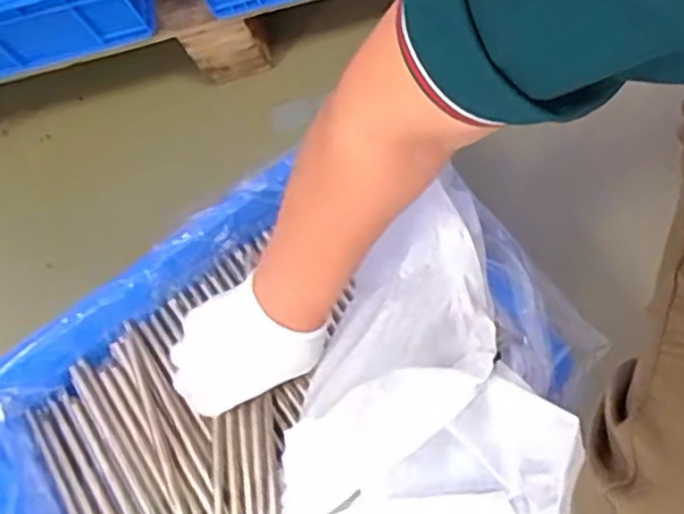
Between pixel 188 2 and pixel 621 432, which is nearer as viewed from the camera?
pixel 621 432

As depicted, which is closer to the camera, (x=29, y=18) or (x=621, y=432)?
(x=621, y=432)

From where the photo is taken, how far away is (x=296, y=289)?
508 mm

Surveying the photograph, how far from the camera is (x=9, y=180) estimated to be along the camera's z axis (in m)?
0.963

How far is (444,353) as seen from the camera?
0.528 m

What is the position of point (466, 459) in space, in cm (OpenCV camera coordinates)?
(9.1, 13.9, 51.4)

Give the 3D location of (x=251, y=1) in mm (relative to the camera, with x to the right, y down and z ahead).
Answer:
(-100, -294, 806)

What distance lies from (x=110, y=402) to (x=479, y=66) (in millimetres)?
479

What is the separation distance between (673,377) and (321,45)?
2.513 ft

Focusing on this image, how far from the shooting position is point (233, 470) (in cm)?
62.5

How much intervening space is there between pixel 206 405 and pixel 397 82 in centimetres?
35.0

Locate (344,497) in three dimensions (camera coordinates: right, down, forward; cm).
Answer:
(0.8, 16.5, 53.9)

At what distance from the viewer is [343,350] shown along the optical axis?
1.890 feet

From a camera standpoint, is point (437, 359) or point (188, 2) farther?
point (188, 2)

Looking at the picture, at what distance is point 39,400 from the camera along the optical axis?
0.679m

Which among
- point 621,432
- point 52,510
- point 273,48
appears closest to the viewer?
point 621,432

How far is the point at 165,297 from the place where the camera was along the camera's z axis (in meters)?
0.682

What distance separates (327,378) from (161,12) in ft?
1.662

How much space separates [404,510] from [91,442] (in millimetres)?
282

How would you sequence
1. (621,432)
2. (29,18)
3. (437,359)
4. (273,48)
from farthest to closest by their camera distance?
(273,48) > (29,18) > (437,359) > (621,432)

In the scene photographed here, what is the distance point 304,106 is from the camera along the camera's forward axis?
36.44 inches

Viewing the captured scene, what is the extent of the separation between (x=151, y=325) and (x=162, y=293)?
3.0 cm

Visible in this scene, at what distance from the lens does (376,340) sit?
0.540m
